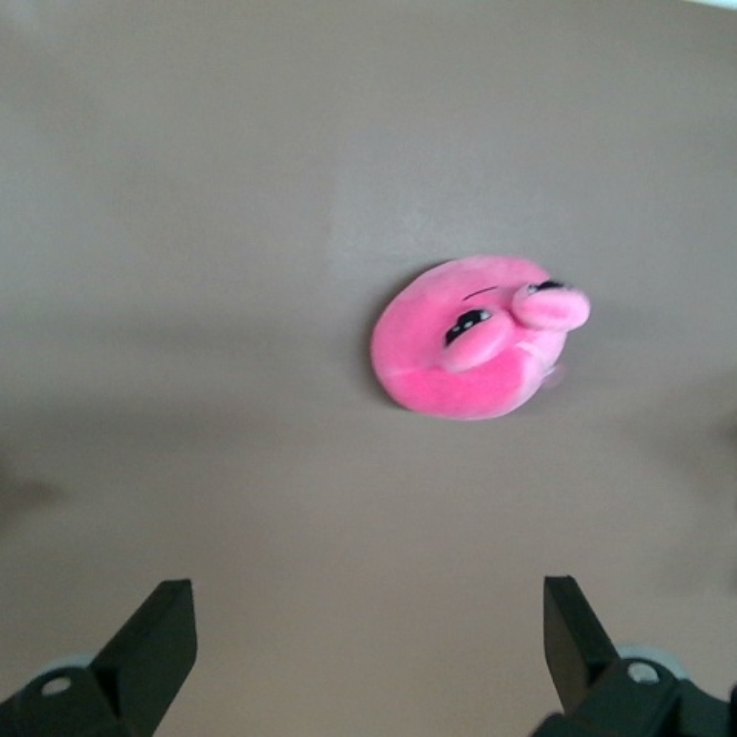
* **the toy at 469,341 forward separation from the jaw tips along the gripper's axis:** 30.0 centimeters.
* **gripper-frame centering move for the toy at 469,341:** 6.0 centimeters right / 4.8 centimeters up.
